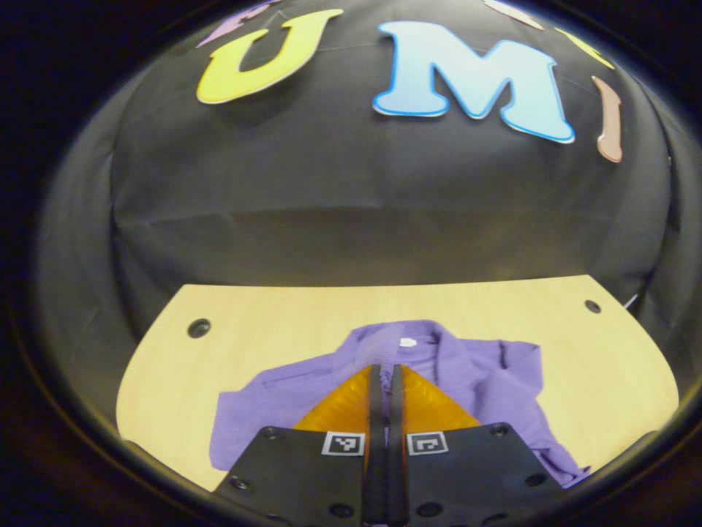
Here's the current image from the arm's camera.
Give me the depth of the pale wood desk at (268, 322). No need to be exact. 16 in
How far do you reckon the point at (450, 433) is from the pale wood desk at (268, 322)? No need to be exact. 15 in
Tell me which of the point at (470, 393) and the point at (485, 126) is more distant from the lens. the point at (485, 126)
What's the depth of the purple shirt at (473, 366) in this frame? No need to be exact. 10 in
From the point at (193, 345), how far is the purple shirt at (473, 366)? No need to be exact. 18 in
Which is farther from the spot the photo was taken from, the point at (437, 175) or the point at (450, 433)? the point at (437, 175)
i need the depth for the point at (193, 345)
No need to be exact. 13 in
